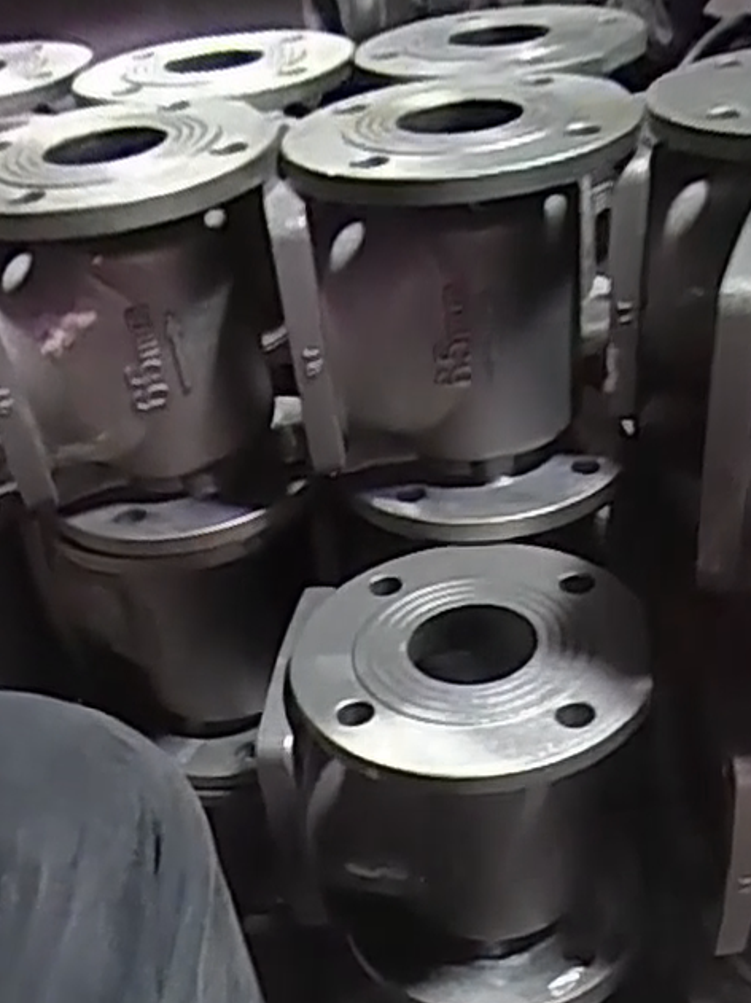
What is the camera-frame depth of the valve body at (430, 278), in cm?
59.1
